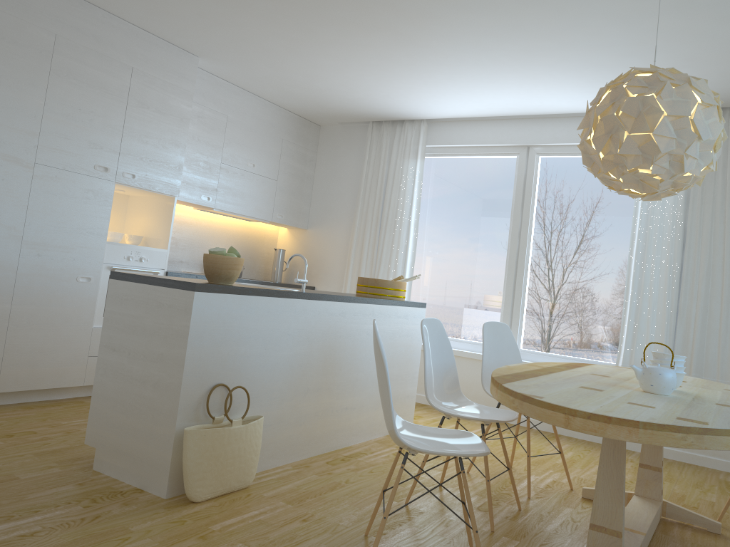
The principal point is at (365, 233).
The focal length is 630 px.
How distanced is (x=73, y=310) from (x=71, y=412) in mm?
686

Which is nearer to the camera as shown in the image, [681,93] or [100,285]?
[681,93]

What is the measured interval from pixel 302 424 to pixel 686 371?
117 inches

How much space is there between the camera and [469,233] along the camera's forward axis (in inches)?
235

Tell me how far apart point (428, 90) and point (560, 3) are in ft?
6.09

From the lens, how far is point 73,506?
256cm

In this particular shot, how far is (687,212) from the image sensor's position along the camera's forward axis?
16.1 ft

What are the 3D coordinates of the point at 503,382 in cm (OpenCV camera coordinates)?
(52, 56, 239)

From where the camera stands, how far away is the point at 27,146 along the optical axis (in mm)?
3966

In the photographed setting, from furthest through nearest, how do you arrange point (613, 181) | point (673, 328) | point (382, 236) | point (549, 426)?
point (382, 236), point (549, 426), point (673, 328), point (613, 181)

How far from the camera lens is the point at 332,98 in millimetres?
5837

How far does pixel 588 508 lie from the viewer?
3345 mm

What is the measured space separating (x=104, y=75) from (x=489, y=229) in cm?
348

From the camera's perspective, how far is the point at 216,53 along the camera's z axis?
16.3ft

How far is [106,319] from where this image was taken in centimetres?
311

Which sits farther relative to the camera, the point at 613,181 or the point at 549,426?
the point at 549,426

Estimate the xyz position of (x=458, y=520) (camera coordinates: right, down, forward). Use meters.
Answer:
(0.44, 1.33, 2.93)

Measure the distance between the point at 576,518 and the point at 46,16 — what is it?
4261 mm

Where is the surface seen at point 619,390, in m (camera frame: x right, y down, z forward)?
(1.04, 0.64, 2.58)

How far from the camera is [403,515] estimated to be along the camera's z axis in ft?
9.54

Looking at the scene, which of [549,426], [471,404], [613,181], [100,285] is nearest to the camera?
[613,181]

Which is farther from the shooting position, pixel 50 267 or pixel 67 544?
pixel 50 267

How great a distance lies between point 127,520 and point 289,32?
125 inches
